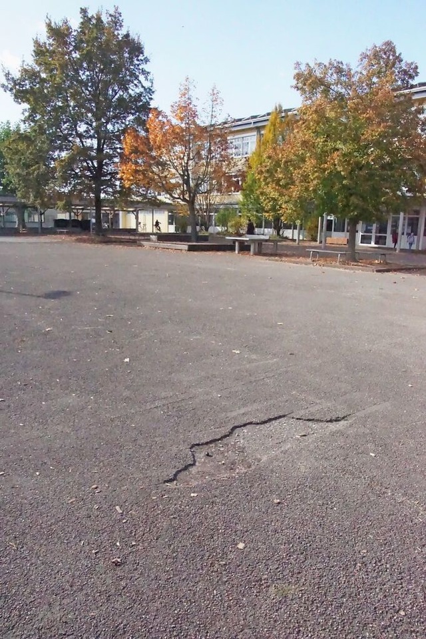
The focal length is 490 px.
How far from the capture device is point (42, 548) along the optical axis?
8.46ft

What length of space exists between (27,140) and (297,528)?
117 ft

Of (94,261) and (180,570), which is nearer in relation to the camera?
(180,570)

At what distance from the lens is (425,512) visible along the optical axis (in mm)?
2988

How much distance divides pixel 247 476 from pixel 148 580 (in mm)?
1139

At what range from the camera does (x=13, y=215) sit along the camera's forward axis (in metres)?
61.3

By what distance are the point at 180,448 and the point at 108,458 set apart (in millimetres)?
547

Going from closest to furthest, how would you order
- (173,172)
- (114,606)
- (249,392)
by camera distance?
(114,606) → (249,392) → (173,172)

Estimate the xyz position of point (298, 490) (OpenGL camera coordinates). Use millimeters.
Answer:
(561, -1124, -3189)

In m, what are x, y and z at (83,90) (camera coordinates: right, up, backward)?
(-8.72, 15.40, -32.75)

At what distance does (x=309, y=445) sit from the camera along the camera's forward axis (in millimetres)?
3822

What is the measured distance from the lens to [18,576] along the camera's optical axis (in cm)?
237

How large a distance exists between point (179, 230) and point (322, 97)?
33309 mm

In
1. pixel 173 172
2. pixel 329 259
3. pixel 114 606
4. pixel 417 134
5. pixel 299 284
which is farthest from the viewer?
pixel 173 172

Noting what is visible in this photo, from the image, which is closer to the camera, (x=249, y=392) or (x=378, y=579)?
(x=378, y=579)

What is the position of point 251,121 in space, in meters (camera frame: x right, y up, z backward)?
(3.72, 18.93, -46.50)

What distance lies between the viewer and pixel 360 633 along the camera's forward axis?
2117 millimetres

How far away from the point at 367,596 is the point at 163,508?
1.23 m

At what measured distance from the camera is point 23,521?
280 centimetres

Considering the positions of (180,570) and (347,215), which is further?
(347,215)

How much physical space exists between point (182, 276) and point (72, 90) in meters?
24.1

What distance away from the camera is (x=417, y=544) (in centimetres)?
269

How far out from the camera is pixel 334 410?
4520 millimetres
